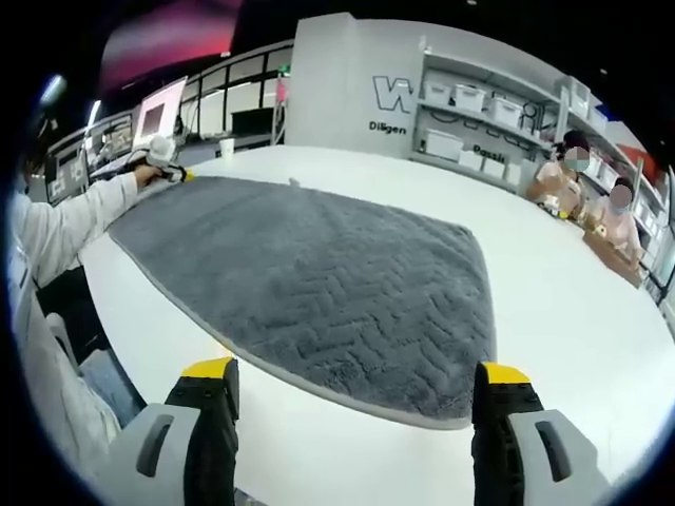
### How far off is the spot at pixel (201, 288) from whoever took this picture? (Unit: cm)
The camera is 18 centimetres from the spot at pixel (201, 288).

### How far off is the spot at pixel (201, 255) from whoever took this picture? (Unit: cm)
The camera is 22 centimetres from the spot at pixel (201, 255).

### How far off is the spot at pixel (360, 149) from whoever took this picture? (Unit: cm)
The camera is 262 centimetres from the spot at pixel (360, 149).

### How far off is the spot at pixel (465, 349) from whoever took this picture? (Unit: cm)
The camera is 15 centimetres from the spot at pixel (465, 349).

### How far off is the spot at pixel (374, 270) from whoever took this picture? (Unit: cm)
The camera is 23 centimetres from the spot at pixel (374, 270).

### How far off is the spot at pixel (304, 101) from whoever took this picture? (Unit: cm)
The camera is 235 centimetres from the spot at pixel (304, 101).

